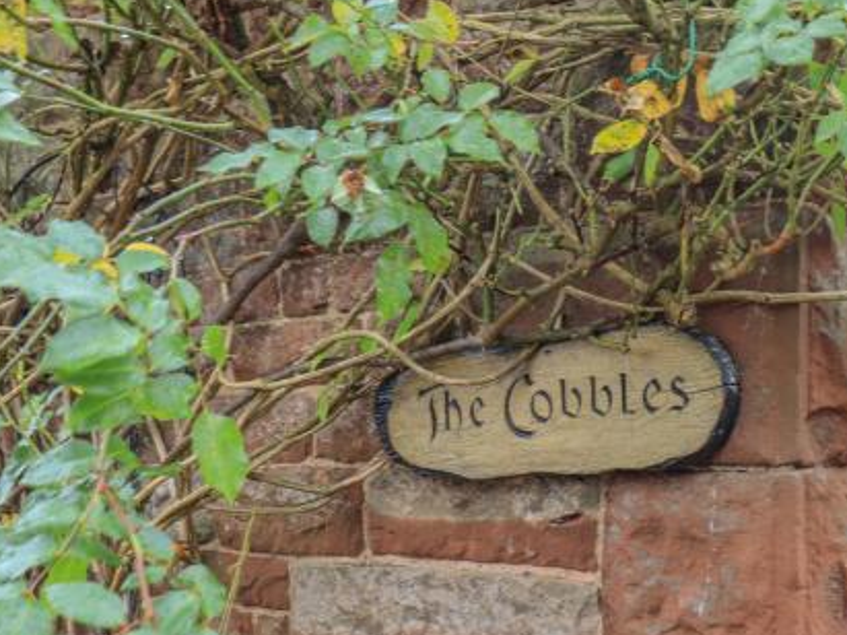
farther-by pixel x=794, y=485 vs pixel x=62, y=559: 0.23 meters
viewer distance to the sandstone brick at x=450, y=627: 1.50 meters
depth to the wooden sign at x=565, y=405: 1.41 meters
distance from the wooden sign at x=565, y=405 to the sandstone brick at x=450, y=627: 0.23 meters
